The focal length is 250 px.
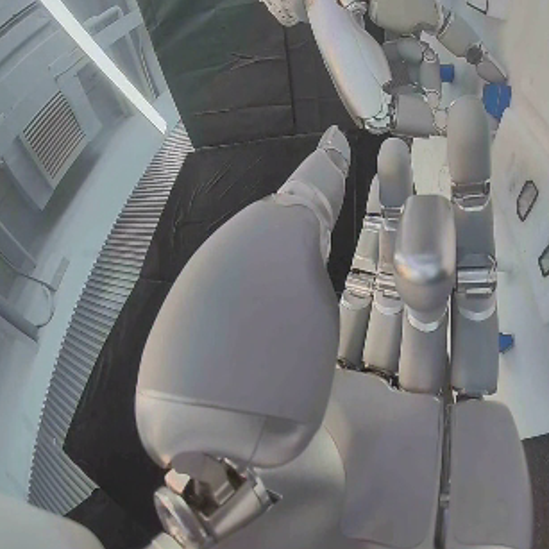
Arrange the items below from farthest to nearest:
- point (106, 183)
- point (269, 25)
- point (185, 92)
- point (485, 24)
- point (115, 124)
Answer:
point (115, 124)
point (106, 183)
point (185, 92)
point (269, 25)
point (485, 24)

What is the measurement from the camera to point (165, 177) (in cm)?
145.7

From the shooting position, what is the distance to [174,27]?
0.869m

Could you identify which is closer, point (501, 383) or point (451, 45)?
point (451, 45)

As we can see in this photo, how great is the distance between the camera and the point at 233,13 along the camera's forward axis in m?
0.787

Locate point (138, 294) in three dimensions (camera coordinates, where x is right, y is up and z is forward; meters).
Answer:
(-0.688, -0.097, 1.143)

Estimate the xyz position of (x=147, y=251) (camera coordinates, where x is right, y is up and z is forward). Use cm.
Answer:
(-70.2, 8.2, 124.9)

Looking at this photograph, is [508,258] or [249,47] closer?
[508,258]

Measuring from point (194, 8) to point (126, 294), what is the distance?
115.7 centimetres

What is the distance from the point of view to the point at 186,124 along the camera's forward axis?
1.335 metres

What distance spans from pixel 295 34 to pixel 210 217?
0.830 meters

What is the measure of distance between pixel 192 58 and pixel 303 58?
56.5 centimetres

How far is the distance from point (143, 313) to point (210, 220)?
1.625ft

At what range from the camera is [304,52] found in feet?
2.909

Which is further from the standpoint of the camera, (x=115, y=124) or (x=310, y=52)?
(x=115, y=124)

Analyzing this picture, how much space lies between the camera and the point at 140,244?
128.2 cm

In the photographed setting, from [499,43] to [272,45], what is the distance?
3.475 feet

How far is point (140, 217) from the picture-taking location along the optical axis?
4.500 feet

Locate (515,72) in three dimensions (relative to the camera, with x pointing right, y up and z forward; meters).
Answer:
(0.168, 0.109, 0.086)

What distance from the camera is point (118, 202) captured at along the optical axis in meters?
1.495

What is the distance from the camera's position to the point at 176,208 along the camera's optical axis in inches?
52.19

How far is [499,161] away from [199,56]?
1.287 m

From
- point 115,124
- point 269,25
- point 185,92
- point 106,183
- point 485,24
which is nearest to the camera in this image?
point 485,24
